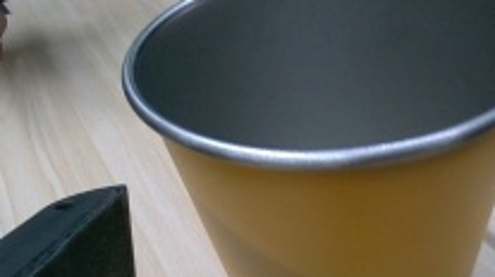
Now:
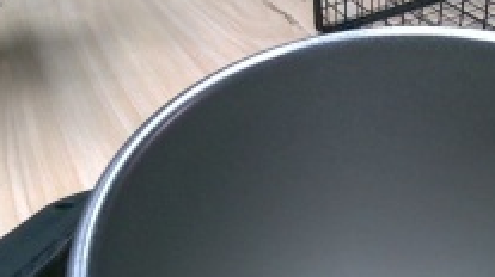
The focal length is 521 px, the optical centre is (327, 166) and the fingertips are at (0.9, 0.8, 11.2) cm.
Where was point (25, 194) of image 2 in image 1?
[48, 155]
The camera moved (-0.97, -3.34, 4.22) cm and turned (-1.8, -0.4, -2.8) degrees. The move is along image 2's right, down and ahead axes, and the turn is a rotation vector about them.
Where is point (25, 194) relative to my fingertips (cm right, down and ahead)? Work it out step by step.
Match in image 1: (48, 155)
Lens distortion: small
With the camera's turn undone = (48, 155) rotated by (1.8, 0.4, 2.8) degrees = (53, 125)
Disparity in y = 125 - 194 = -69 px
Pixels from centre = 125 - 166 = -41 px
Depth = (focal length · move down - pixels from centre · move ahead) / disparity = (521 · (-3.34) - (-41) · 4.22) / (-69) = (-1740.14 - (-173.02)) / (-69) = -1567.12 / (-69) = 22.7 cm
Right of the camera ≈ -13.3 cm
Down from the camera ≈ 1.2 cm
From the fingertips = (right, down, depth) - fingertips = (-13.3, 1.2, 22.7) - (0.9, 0.8, 11.2) = (-14.2, 0.4, 11.5) cm
Would closing now pinch that exact spot? no
